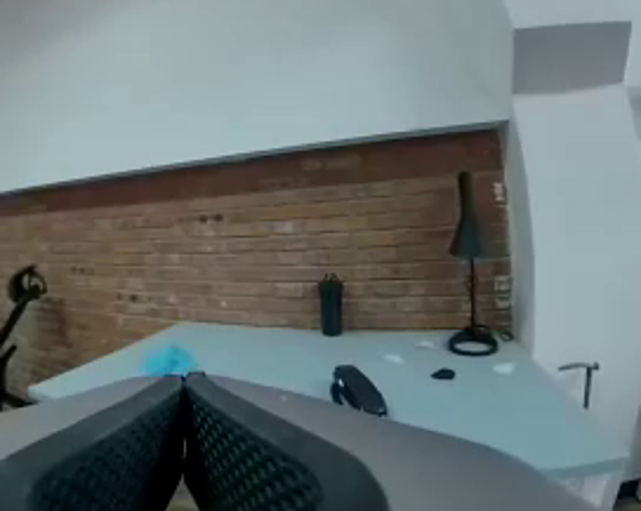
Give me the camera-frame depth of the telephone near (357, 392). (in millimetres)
747 mm

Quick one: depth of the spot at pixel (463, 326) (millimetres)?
1295 mm

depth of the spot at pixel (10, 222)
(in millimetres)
1598 mm

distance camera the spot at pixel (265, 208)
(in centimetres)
136.8 cm

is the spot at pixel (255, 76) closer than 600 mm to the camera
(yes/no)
no

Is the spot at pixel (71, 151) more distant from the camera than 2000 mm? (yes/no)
no

